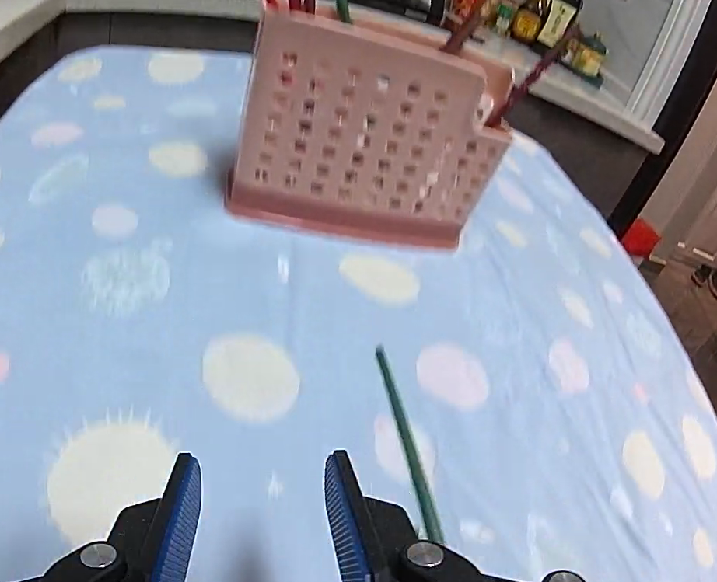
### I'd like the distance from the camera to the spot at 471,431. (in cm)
about 25.5 centimetres

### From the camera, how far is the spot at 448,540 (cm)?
about 20.4 centimetres

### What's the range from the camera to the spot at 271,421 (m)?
about 0.217 metres

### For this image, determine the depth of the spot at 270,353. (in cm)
about 24.5 centimetres

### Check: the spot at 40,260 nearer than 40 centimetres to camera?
yep

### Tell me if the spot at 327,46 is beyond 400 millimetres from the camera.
nope

